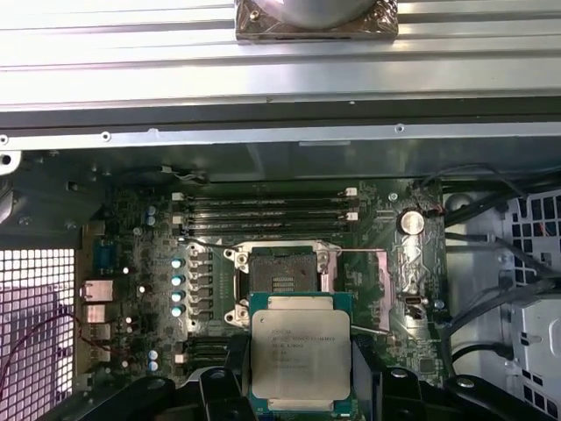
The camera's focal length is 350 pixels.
Operator: What's the range from the camera to the cpu cover at (384,289)? I need it in centimeters. Tell me briefly.
Robot: Its depth is about 30.1 cm.
Operator: Looking at this photo, what's the depth of the spot at (378,23)? I need it in centimeters. Tell me briefly.
Robot: 32.5 cm or so.
Operator: Please report the distance between the lens and the spot at (536,244). I need it in centimeters. Tell me briefly.
Robot: 27.9 cm, roughly.
Operator: Given the spot at (458,358) and the spot at (266,307), return the one farther from the camera. Tell me briefly.
Robot: That's the spot at (458,358).
Operator: Camera-to-spot at (140,264) range? I need it in centimeters. Tell me briefly.
Robot: The spot at (140,264) sits about 30.7 cm away.
Operator: Taking depth into account, what's the distance between the spot at (266,307) and the cpu cover at (384,289)? I need it in centimeters. Tell me briefly.
Robot: Roughly 17.7 cm.
Operator: Give the 3D distance separating the spot at (384,293) and the spot at (546,32). I need it in centimeters. Tell me briefly.
Robot: Around 29.5 cm.
Operator: Depth estimate for the spot at (546,32), please. I need it in centimeters. Tell me briefly.
Robot: Close to 33.0 cm.
